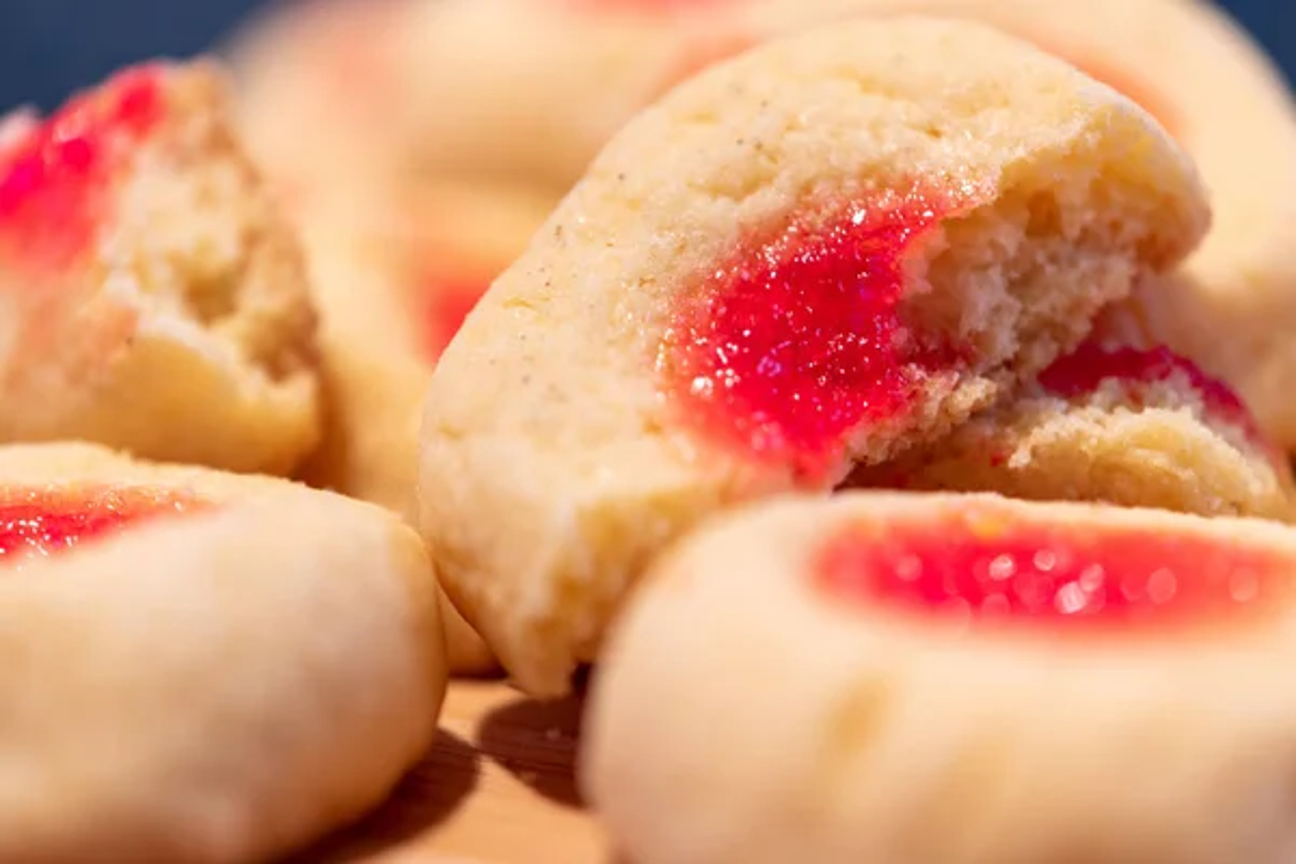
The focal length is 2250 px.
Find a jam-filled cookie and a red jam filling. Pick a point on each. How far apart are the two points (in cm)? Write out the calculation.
Jam-filled cookie: pixel (778, 305), depth ≈ 12.5 cm
Red jam filling: pixel (1050, 573), depth ≈ 10.8 cm
Difference in the image plane ≈ 1.8 cm
Depth difference = 12.5 − 10.8 = 1.7 cm
Straight-line distance = √(difference in the image plane² + depth difference²) = √(1.8² + 1.7²) = 2.5 cm
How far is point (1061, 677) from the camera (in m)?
0.097
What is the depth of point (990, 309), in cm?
12.9
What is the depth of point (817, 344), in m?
0.123
